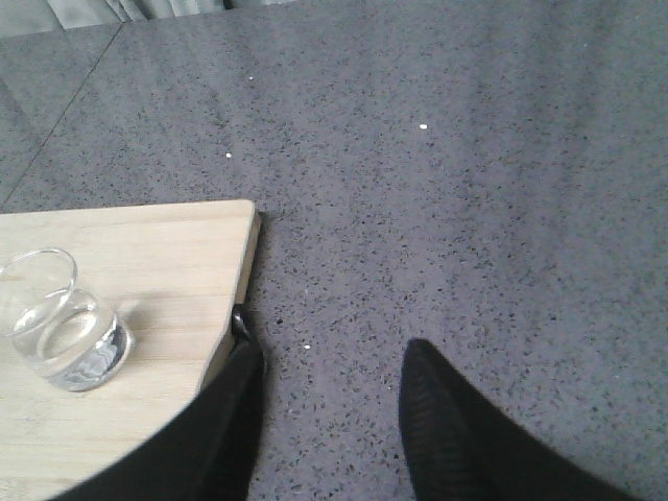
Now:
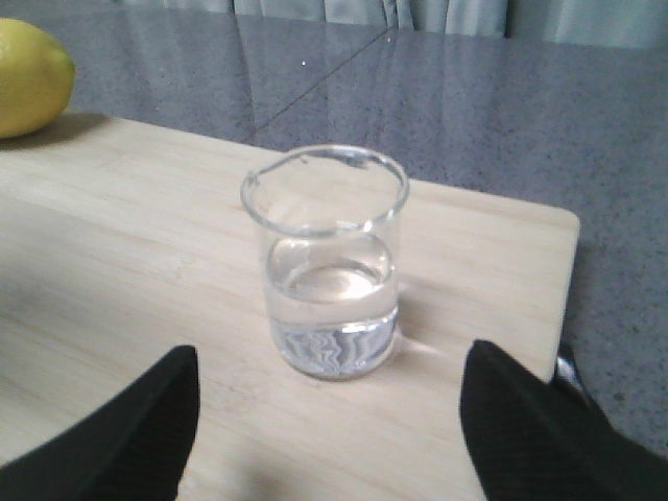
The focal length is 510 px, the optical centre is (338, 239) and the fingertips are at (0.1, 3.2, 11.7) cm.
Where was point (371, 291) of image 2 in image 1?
[93, 324]
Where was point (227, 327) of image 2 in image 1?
[17, 379]
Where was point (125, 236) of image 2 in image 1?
out of view
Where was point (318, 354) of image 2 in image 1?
[76, 378]
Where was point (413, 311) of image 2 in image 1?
[142, 319]
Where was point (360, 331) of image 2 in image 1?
[96, 356]
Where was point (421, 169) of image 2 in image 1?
[158, 182]
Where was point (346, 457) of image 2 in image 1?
[104, 432]
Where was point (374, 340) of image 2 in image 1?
[107, 353]
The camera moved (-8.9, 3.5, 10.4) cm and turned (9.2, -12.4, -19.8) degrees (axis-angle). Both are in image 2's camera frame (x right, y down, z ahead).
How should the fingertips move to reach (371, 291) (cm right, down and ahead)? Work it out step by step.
Same point in image 1: (93, 324)
Lens distortion: small
Corrected for the turn = (93, 324) rotated by (-9.2, 12.4, 19.8) degrees = (185, 333)
Parallax in x = 185 - 371 = -186 px
Pixels from centre = 185 - 338 = -153 px
Depth = (focal length * move right - pixels from centre * move ahead) / parallax = (510 * (-8.9) - (-153) * 10.4) / (-186) = (-4539 - (-1591.2)) / (-186) = -2947.8 / (-186) = 15.8 cm
Right of the camera = (x - centre x) * depth / focal length = (371 - 338) * 15.8 / 510 = 1.0 cm
Down from the camera = (y - centre y) * depth / focal length = (291 - 239) * 15.8 / 510 = 1.6 cm
From the fingertips = (right, down, depth) - fingertips = (1.0, 1.6, 15.8) - (0.1, 3.2, 11.7) = (0.9, -1.6, 4.1) cm
Between the fingers? no
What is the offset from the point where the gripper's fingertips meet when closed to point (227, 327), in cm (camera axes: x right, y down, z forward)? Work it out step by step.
Same point in image 1: (17, 379)
Lens distortion: small
Corrected for the turn = (17, 379) rotated by (-9.2, 12.4, 19.8) degrees = (106, 356)
Parallax in x = 106 - 227 = -121 px
Pixels from centre = 106 - 338 = -232 px
Depth = (focal length * move right - pixels from centre * move ahead) / parallax = (510 * (-8.9) - (-232) * 10.4) / (-121) = (-4539 - (-2412.8)) / (-121) = -2126.2 / (-121) = 17.6 cm
Right of the camera = (x - centre x) * depth / focal length = (227 - 338) * 17.6 / 510 = -3.8 cm
Down from the camera = (y - centre y) * depth / focal length = (327 - 239) * 17.6 / 510 = 3.0 cm
From the fingertips = (right, down, depth) - fingertips = (-3.8, 3.0, 17.6) - (0.1, 3.2, 11.7) = (-3.9, -0.2, 5.9) cm
Between the fingers? no
